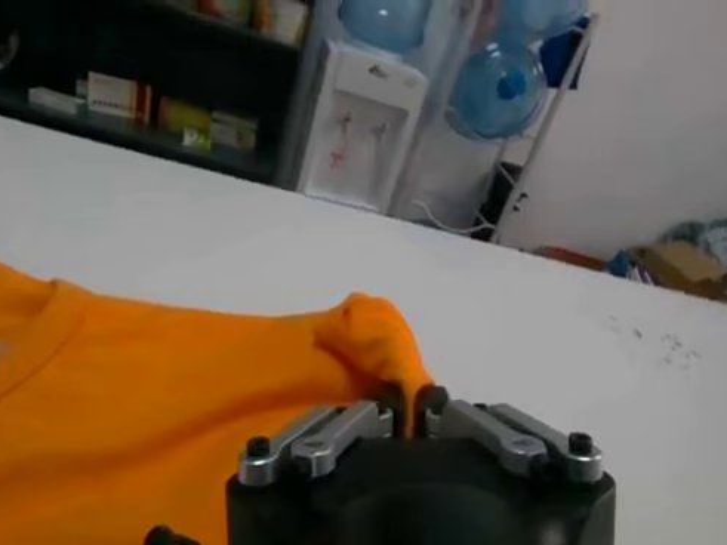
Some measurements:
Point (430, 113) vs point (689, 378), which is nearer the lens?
That's point (689, 378).

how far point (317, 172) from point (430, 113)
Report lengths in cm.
47 cm

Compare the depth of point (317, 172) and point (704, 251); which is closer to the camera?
Point (317, 172) is in front.

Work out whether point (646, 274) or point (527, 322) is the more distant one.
Probably point (646, 274).

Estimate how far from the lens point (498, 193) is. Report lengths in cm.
It's 184 cm away.

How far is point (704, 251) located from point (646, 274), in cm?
I'd say 34 cm.

